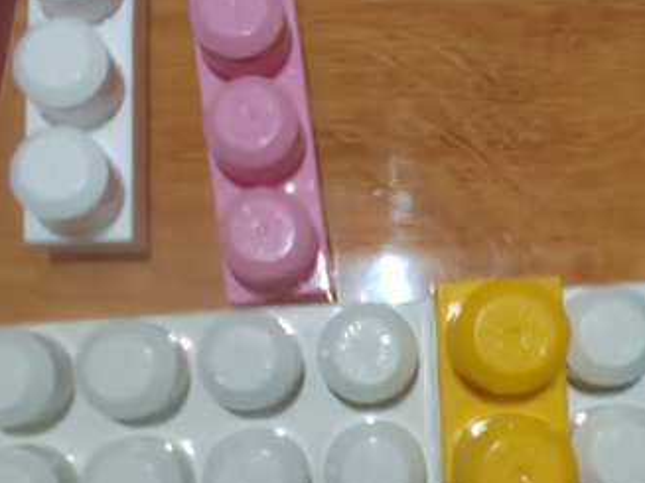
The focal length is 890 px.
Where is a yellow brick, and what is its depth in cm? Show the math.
Position in the image: (503, 332)
Endpoints: (443, 425), (567, 418)
Size in pixels = √((567 − 443)² + (425 − 418)²) = 124 px
Real size ≈ 2.8 cm
Depth = focal length × real size / size in pixels = 890 × 2.8 / 124 = 20.1 cm
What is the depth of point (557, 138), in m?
0.276
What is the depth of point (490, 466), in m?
0.186
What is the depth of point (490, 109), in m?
0.278
